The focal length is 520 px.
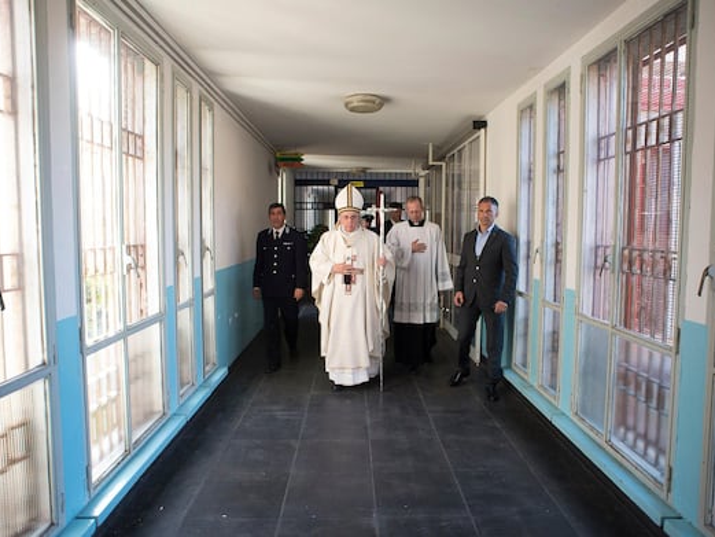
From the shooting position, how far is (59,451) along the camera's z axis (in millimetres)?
2031

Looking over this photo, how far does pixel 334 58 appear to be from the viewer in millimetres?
3576

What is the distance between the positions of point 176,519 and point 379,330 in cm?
241

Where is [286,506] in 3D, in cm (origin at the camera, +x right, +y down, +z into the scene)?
(-34, 114, 251)

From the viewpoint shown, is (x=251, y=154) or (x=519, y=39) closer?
(x=519, y=39)

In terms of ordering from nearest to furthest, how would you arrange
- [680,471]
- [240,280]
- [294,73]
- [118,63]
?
[680,471] < [118,63] < [294,73] < [240,280]

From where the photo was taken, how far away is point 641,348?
2624 millimetres

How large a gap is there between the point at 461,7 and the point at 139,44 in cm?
175

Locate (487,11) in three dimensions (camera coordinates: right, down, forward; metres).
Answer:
(0.69, -1.36, 2.75)

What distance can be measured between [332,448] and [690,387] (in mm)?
1955

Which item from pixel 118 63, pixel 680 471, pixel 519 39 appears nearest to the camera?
pixel 680 471

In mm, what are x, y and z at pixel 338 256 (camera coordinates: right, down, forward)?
(-164, -106, 4489)

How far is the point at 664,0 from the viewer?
2332mm

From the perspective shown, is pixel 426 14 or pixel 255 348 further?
pixel 255 348

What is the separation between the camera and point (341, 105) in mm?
4950

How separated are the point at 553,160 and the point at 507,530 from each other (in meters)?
2.53

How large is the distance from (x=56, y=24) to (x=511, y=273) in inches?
123

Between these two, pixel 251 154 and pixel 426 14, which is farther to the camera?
pixel 251 154

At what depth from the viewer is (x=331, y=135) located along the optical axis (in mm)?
6645

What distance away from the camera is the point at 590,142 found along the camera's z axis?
3092mm

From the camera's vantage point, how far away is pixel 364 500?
2564 mm

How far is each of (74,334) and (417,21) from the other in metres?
2.35

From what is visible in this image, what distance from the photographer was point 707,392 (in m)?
2.03
